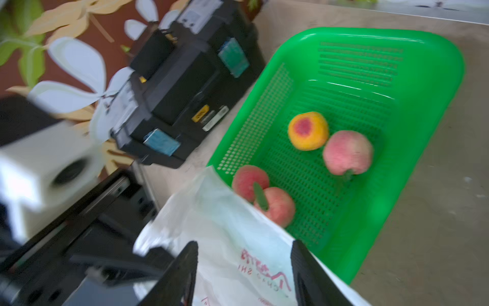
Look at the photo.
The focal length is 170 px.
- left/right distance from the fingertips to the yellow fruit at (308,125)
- 109 mm to the right
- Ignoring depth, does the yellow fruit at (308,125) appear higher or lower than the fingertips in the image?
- Higher
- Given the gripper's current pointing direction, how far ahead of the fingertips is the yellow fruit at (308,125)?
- Approximately 221 mm
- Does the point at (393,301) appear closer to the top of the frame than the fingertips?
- No
